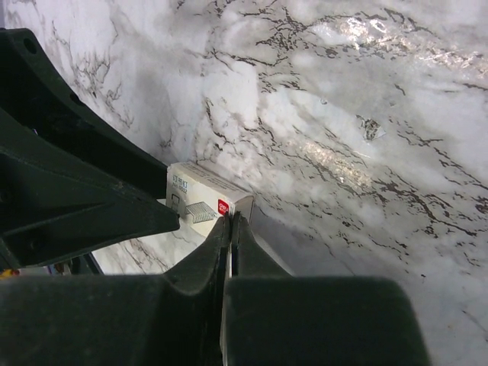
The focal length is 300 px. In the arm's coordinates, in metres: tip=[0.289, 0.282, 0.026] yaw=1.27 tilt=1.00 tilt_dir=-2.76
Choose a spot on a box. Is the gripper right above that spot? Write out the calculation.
Box: at (199, 194)
Spot straight below the gripper: (250, 219)
Error right in the image ≈ -0.023 m
Error up in the image ≈ 0.013 m
Image right, in the arm's axes = (cos(yaw), sin(yaw)) = (cos(1.27), sin(1.27)) = (0.296, 0.955)
Image up, in the arm's axes = (-sin(yaw), cos(yaw)) = (-0.955, 0.296)
Move = error right × image right + error up × image up = -0.023 × (0.296, 0.955) + 0.013 × (-0.955, 0.296) = (-0.019, -0.018) m
Target = tip + move = (0.289, 0.282) + (-0.019, -0.018) = (0.270, 0.264) m
Distance to move = √((-0.019)² + (-0.018)²) = 0.026 m
Lined up (within 0.02 m)? 0.026 ≥ 0.02, so no
